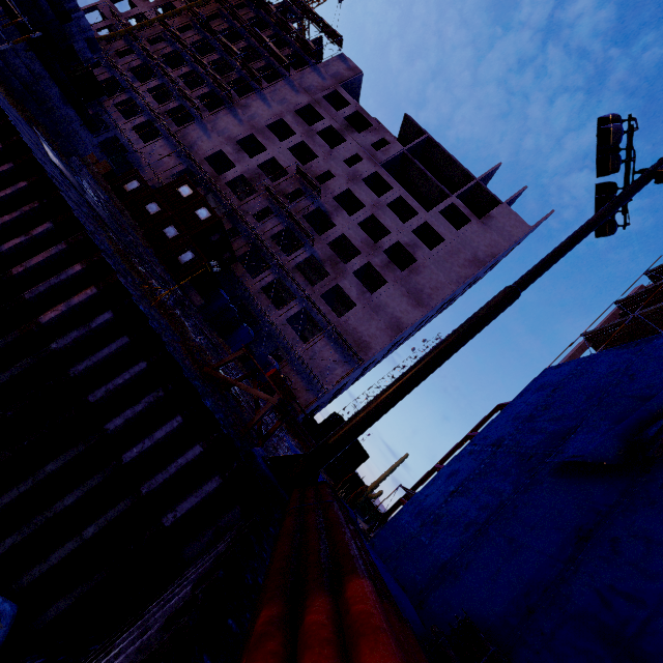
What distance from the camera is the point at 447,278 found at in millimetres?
32812

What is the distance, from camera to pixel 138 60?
3909 centimetres

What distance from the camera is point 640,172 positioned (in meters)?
8.11

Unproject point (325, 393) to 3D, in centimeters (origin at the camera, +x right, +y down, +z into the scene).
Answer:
(-49, 534, 2872)

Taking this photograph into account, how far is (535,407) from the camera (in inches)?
704

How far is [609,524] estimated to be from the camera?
8336mm

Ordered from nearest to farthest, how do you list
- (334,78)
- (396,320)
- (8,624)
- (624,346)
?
(8,624), (624,346), (396,320), (334,78)

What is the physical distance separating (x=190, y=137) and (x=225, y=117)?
467 cm

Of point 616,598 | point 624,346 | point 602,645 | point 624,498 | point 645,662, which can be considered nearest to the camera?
point 645,662

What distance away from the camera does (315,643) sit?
989mm

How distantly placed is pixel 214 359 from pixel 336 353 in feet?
64.0

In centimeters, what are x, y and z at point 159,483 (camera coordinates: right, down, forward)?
(-229, 202, 441)

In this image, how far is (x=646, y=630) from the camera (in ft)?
19.4

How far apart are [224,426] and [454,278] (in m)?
31.7

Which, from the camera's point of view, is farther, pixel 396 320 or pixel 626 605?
pixel 396 320

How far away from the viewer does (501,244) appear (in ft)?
113

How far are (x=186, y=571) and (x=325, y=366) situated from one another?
25665 mm

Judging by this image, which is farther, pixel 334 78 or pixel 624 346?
pixel 334 78

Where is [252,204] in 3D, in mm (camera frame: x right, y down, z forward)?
(-8121, -13004, 33969)

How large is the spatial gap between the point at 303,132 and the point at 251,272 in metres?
17.0

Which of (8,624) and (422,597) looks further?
(422,597)

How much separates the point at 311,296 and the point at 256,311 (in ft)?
17.2

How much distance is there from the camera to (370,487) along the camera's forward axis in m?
25.3
